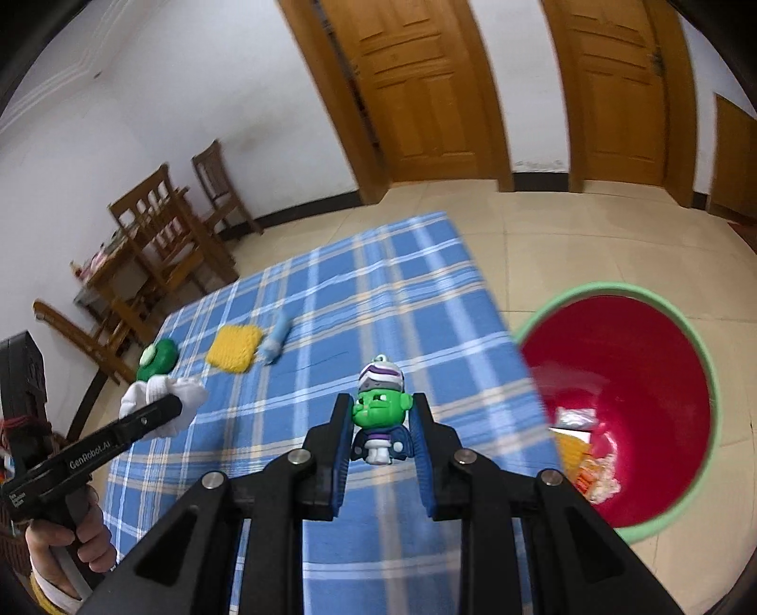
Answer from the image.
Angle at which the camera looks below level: 40 degrees
